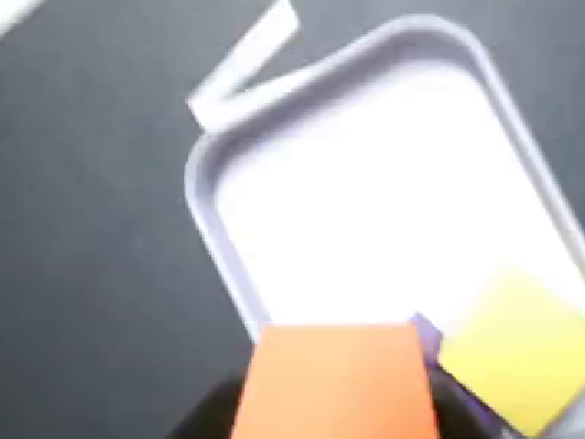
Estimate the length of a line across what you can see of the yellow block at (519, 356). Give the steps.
True span ≈ 4.5 cm
Edge pixels: (480, 400), (568, 305)
Span in the image = √((568 - 480)² + (400 - 305)²) = 129 px
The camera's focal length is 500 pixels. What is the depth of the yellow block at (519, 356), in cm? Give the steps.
Distance from the camera = focal length × true span / span in the image = 500 × 4.5 / 129 = 17.4 cm
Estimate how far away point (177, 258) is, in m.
0.243
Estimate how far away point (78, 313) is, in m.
0.251
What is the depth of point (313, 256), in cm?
22.7
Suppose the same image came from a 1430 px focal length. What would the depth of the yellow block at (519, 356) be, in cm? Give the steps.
Distance from the camera = focal length × true span / span in the image = 1430 × 4.5 / 129 = 49.9 cm
